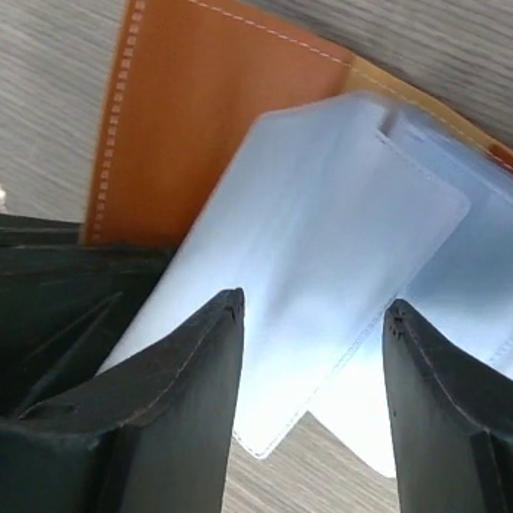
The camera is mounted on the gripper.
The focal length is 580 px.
For the fingertips to be even with the card holder at pixel (321, 221), the arm must advance 1.5cm.
For the fingertips to be even with the brown cover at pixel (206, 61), the arm must advance 4.8cm.
With respect to the gripper tips, the lateral displacement of the brown cover is 2.7cm to the left.
